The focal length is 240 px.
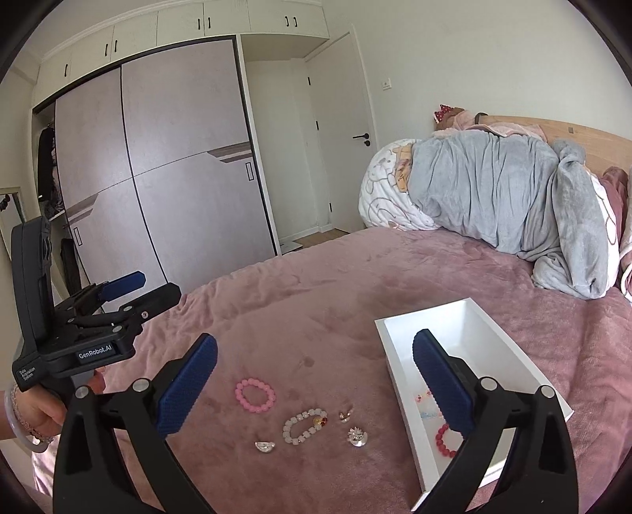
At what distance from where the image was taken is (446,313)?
379 mm

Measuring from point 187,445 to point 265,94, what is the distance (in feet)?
8.848

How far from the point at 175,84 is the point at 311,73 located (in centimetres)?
149.6

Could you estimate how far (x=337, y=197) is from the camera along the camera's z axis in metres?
2.567

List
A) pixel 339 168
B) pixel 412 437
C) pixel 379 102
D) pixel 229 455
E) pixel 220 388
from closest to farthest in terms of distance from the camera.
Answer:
1. pixel 412 437
2. pixel 229 455
3. pixel 220 388
4. pixel 379 102
5. pixel 339 168

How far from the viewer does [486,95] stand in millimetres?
849

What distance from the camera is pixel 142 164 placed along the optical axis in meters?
1.280

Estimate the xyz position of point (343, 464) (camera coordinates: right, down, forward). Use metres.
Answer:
(0.036, 0.265, 0.238)

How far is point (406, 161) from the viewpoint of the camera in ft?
2.850

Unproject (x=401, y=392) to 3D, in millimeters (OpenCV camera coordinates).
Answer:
(99, 148, 239)

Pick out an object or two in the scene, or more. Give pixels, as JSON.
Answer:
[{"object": "white bead bracelet", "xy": [304, 425]}, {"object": "white tray", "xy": [399, 356]}, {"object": "red bead bracelet", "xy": [444, 440]}, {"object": "pastel bracelet", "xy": [427, 399]}, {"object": "pink bead bracelet", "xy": [254, 395]}]

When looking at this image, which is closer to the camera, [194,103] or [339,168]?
[194,103]

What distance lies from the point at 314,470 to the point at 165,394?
29.0cm

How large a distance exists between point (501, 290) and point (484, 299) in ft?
0.248

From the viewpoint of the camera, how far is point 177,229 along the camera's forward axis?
1552 mm

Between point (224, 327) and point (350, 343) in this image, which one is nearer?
point (350, 343)

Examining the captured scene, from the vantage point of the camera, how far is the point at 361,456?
245mm

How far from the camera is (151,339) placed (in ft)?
1.657
